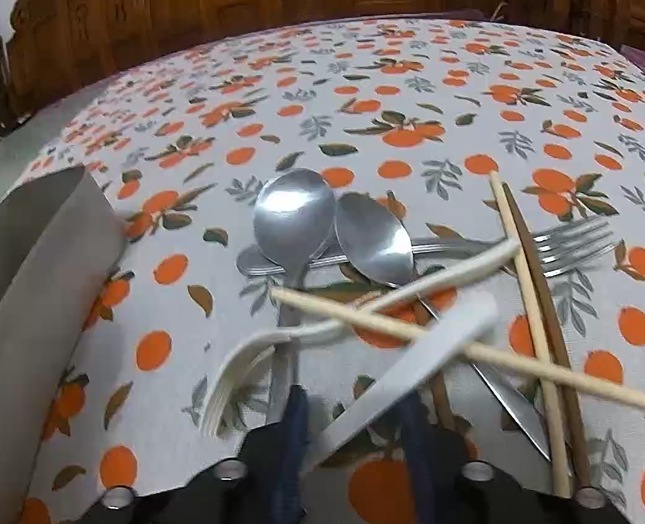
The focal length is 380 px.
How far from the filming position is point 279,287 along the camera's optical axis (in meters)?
0.169

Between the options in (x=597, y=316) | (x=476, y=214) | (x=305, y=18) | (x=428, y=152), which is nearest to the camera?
(x=597, y=316)

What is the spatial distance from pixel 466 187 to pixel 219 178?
0.154 m

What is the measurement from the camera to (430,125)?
0.245 metres

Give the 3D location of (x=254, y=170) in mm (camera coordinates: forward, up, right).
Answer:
(240, 60, -45)

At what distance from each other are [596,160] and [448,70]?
17.5 cm

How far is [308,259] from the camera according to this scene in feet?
0.566

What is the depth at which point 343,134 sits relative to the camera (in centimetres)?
25.1

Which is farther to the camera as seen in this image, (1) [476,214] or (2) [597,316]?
(1) [476,214]

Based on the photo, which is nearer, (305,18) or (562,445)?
(562,445)

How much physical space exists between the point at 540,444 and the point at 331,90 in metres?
0.306

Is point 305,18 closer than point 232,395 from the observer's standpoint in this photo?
No

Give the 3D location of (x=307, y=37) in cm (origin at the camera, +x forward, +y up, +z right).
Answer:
(46.7, 31.7, -2.7)

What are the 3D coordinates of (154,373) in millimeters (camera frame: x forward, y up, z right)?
(151, -47, -75)

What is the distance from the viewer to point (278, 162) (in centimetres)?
24.1

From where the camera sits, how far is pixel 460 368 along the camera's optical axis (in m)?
0.128

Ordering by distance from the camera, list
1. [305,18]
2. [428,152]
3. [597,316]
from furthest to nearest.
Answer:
[305,18] → [428,152] → [597,316]

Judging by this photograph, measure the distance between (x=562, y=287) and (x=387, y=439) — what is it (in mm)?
102

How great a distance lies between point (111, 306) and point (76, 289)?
2.3cm

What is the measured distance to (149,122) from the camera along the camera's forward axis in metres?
0.355

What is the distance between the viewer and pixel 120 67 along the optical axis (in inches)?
47.12

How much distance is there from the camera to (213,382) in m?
0.140

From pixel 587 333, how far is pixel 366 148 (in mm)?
169
